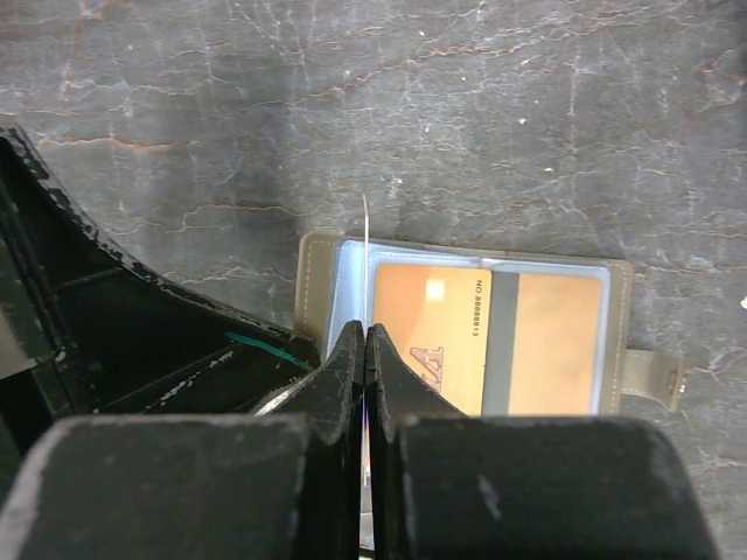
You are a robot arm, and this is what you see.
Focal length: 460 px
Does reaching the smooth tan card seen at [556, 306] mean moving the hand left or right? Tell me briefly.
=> For the smooth tan card seen at [556, 306], it's right.
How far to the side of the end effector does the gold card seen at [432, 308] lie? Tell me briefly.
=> From here, 2.8 centimetres to the right.
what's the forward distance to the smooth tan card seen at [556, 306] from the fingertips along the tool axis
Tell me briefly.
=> Around 4.2 centimetres forward.
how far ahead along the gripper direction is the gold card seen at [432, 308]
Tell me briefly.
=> It's 3.1 centimetres.
